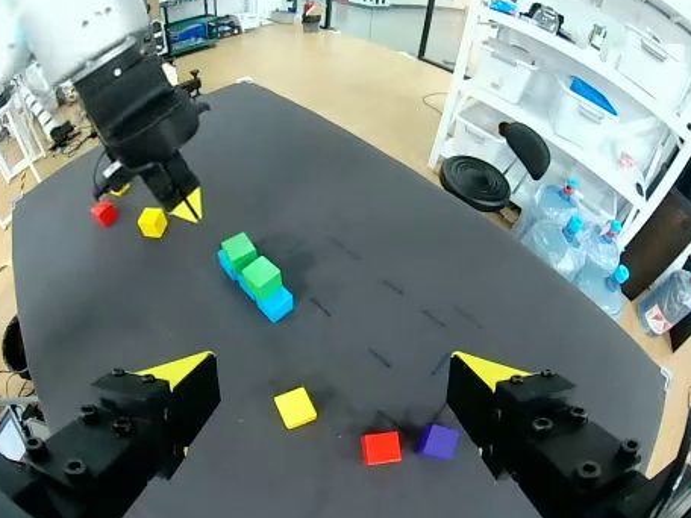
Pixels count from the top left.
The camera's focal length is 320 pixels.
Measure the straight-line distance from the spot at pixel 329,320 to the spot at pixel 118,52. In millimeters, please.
334
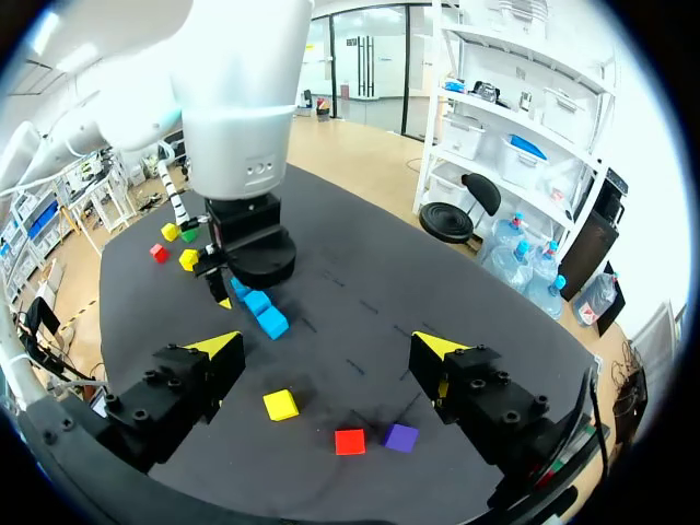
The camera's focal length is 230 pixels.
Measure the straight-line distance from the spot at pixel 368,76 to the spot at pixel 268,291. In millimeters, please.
3754
